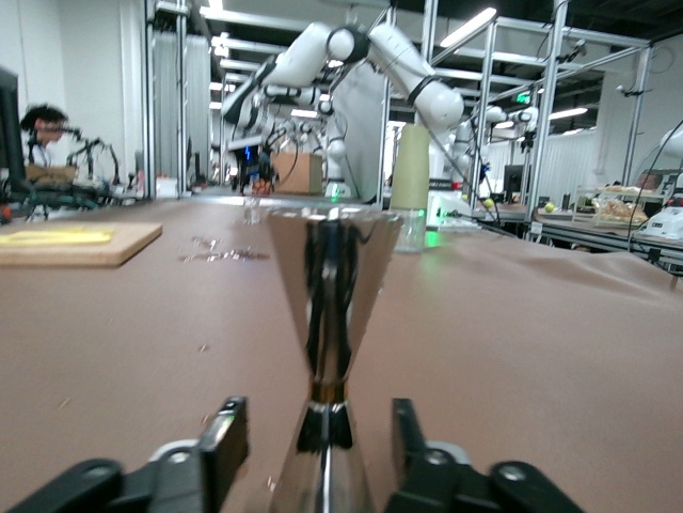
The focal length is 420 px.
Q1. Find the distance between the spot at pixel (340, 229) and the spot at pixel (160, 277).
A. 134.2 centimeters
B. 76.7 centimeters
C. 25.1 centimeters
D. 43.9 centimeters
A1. D. 43.9 centimeters

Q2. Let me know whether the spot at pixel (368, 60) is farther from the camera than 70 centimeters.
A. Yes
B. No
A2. A. Yes

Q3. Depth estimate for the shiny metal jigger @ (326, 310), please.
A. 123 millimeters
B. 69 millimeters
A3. A. 123 millimeters

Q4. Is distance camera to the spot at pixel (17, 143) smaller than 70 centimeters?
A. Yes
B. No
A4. B. No

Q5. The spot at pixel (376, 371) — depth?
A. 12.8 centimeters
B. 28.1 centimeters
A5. B. 28.1 centimeters

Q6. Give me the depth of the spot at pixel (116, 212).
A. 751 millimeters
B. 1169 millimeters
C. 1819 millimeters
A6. B. 1169 millimeters

